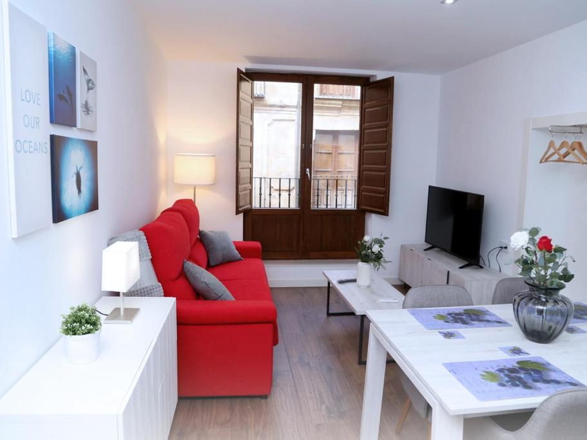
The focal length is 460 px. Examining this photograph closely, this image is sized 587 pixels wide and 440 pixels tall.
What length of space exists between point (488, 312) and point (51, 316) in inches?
86.2

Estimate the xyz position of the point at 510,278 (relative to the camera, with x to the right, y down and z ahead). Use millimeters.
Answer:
(1379, 373, 2913)

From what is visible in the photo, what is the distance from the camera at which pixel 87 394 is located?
1653 mm

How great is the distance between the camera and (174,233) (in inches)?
127

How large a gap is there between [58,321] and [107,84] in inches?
62.3

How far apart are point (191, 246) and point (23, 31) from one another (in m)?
2.72

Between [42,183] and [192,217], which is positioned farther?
[192,217]

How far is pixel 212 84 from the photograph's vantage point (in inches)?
214

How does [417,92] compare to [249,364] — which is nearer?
[249,364]

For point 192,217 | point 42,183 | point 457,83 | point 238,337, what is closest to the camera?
point 42,183

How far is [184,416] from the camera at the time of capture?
9.51ft

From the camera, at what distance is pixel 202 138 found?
5490 millimetres

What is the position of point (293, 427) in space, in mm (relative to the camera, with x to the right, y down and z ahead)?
(0, 1271, 2819)

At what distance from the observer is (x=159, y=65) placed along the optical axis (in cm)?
479

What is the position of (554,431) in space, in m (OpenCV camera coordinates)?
(0.86, 0.69, 1.50)

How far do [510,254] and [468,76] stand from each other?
6.92 ft

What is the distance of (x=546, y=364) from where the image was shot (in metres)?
1.87

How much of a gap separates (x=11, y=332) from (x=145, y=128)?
9.15 feet

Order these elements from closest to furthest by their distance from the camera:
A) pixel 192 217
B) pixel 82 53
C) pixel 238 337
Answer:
pixel 82 53
pixel 238 337
pixel 192 217

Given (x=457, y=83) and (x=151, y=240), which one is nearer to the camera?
(x=151, y=240)

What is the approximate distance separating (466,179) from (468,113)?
2.43 ft

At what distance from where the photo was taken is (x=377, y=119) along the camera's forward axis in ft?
18.3

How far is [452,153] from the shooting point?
5540mm
